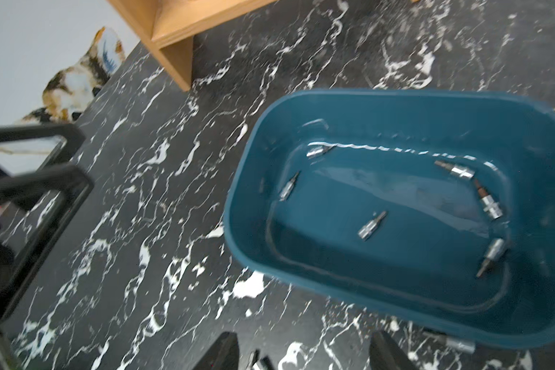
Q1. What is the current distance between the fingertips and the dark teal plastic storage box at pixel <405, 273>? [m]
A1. 0.149

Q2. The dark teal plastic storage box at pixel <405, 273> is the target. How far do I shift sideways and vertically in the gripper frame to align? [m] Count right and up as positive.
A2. (0.088, -0.059)

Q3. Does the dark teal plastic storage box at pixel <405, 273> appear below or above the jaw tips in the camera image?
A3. above

